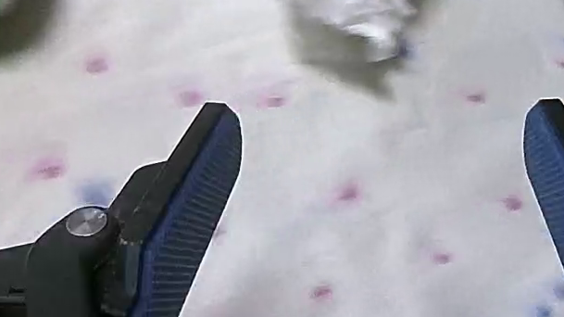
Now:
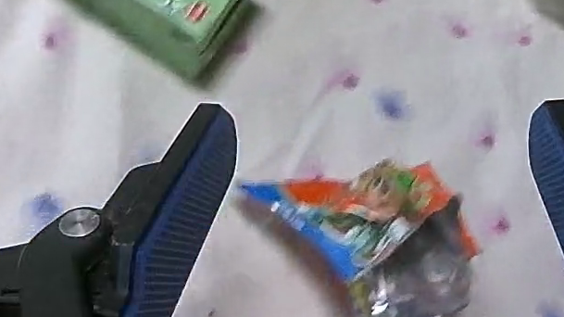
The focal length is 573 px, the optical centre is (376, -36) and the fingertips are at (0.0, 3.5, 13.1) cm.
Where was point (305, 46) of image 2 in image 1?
[8, 133]
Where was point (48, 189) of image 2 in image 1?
out of view
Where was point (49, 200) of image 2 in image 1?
out of view
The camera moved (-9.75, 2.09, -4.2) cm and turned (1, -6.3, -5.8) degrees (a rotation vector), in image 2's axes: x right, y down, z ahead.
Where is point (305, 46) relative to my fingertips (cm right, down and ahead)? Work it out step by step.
In image 1: (8, 133)
Lens distortion: too large to triangulate
Estimated depth ≈ 23.6 cm
Right of the camera = (x - centre x) * depth / focal length = (305 - 376) * 23.6 / 573 = -2.9 cm
Down from the camera = (y - centre y) * depth / focal length = (46 - (-36)) * 23.6 / 573 = 3.4 cm
Offset = (right, down, depth) - fingertips = (-2.9, 3.4, 23.6) - (0.0, 3.5, 13.1) = (-2.9, -0.1, 10.5) cm
Between the fingers? no
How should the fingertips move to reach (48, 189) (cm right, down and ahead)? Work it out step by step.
In image 1: out of view, so can't triangulate
Estimated depth ≈ 15.7 cm
Right of the camera ≈ -10.9 cm
Down from the camera ≈ 7.5 cm
Offset = (right, down, depth) - fingertips = (-10.9, 7.5, 15.7) - (0.0, 3.5, 13.1) = (-10.9, 4.0, 2.6) cm
Between the fingers? no
